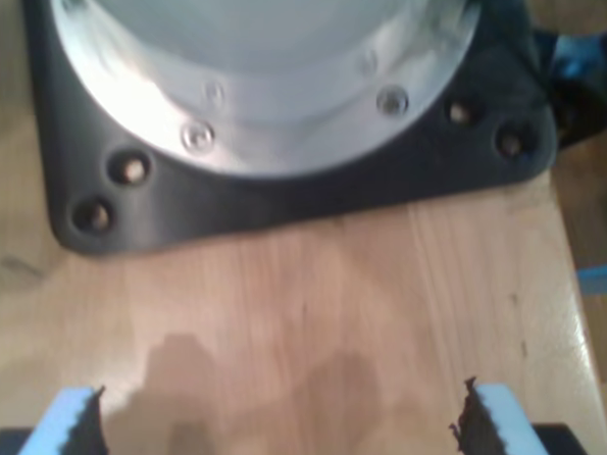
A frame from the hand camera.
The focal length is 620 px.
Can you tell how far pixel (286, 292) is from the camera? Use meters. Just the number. 0.178
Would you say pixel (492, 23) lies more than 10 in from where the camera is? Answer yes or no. no
